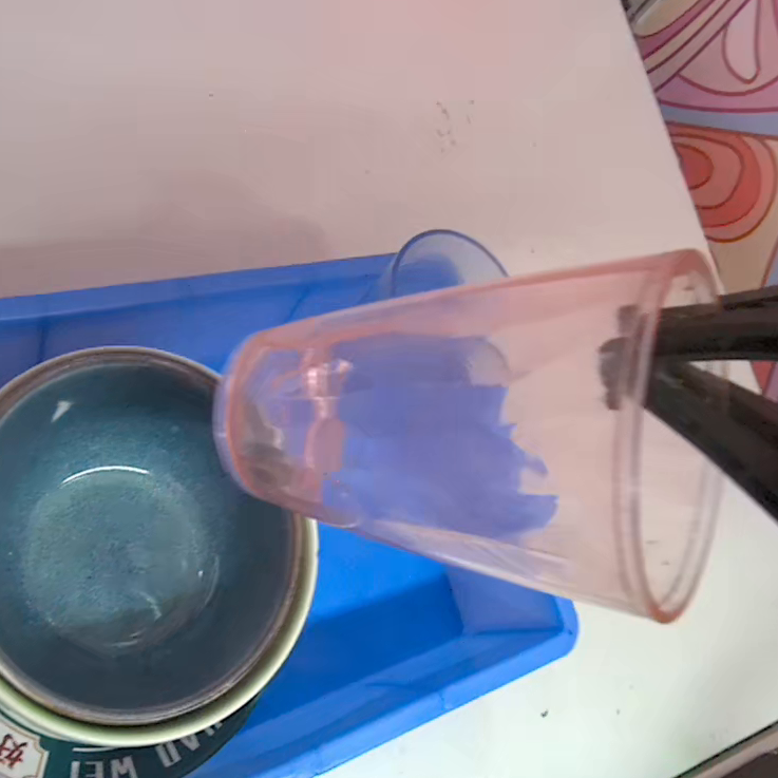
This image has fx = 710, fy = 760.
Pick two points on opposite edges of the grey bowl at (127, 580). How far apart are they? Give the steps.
Real span ≈ 14.8 cm
Opposite edges: (9, 385), (223, 716)
Apparent span = √((223 - 9)² + (716 - 385)²) = 394 px
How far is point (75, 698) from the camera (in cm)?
25.9
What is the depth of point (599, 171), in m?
0.695
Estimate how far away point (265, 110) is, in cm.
54.4
